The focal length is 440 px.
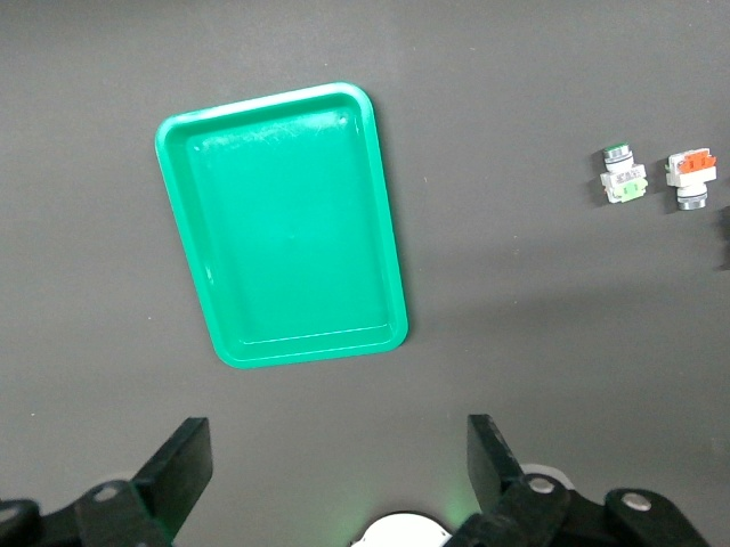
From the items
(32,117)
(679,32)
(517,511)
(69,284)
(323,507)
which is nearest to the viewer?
(517,511)

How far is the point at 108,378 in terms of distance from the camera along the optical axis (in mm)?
660

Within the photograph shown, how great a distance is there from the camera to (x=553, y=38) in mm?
482

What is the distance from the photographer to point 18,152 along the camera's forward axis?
0.568 metres

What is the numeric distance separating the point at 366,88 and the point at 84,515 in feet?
1.644

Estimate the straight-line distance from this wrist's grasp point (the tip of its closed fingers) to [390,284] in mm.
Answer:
393

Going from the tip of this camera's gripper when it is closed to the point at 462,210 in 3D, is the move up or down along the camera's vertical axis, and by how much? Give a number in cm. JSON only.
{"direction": "up", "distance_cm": 14.6}

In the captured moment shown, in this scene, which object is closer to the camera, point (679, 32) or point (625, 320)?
point (679, 32)

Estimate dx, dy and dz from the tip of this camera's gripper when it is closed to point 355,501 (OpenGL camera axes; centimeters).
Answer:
(-1.0, -28.9, -52.6)

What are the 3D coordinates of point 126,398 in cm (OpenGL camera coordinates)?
(-36.9, -18.3, -66.8)

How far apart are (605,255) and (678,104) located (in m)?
0.184

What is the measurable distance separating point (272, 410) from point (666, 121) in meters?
0.630

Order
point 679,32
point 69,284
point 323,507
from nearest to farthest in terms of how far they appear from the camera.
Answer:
1. point 679,32
2. point 69,284
3. point 323,507

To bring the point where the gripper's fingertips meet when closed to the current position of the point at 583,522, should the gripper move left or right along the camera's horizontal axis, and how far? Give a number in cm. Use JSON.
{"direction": "right", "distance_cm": 5.9}

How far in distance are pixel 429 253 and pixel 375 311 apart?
106 millimetres

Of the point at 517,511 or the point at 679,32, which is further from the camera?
the point at 679,32

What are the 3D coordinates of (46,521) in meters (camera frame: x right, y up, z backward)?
(-0.076, -0.057, -0.104)

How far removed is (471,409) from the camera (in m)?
0.625

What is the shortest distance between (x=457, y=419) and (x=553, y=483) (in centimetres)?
55.7

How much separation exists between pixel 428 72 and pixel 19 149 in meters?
0.528

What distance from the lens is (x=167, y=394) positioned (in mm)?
660

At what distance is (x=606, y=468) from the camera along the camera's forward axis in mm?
636

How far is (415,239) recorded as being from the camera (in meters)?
0.561

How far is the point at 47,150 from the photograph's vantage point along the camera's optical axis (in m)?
0.565

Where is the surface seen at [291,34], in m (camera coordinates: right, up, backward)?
(-0.088, 0.279, -0.503)

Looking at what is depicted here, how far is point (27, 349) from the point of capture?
2.155ft

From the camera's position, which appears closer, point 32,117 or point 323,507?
point 32,117
